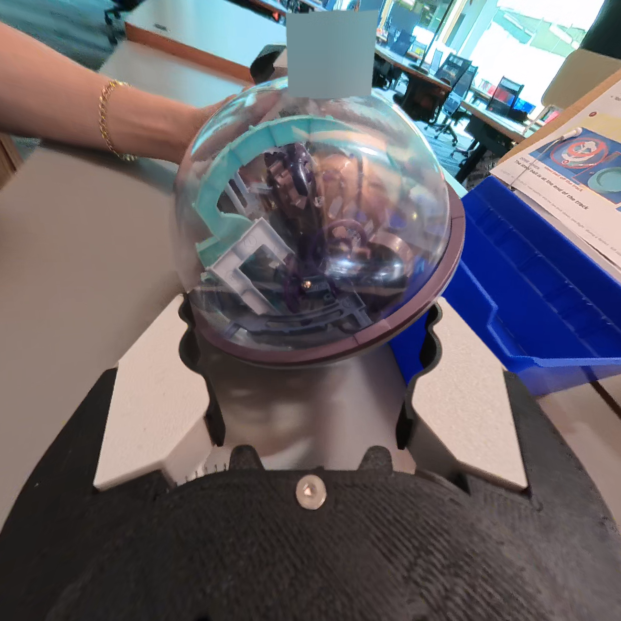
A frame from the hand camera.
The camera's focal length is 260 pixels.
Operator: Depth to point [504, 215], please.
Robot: Somewhere near 13.1 in.
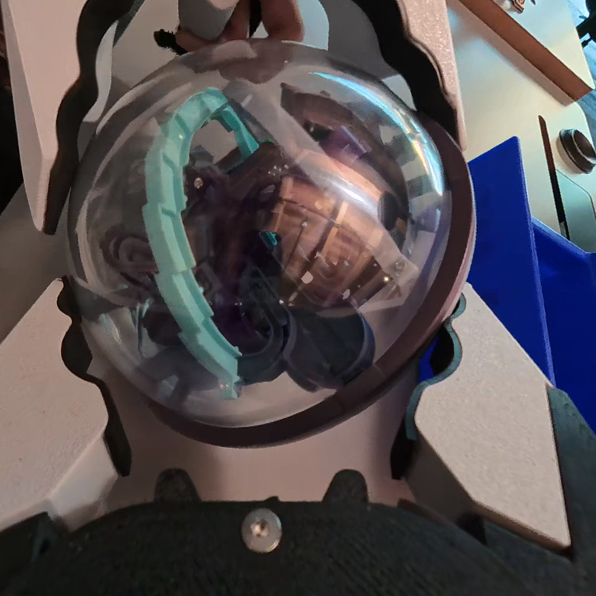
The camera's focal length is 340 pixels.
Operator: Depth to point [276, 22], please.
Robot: Somewhere near 6.4 in.
